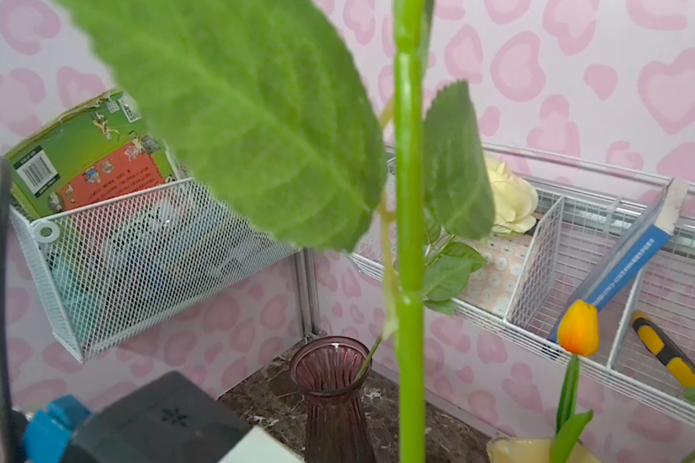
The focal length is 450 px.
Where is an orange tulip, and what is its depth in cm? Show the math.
Position in the image: (578, 328)
Endpoints: (579, 300), (579, 355)
Apparent size = 355 - 300 = 55 px
Actual size: about 4.6 cm
Depth = focal length * actual size / apparent size = 450 * 4.6 / 55 = 37.6 cm
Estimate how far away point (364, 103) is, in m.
0.07
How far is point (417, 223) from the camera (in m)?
0.07
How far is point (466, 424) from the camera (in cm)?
72.9
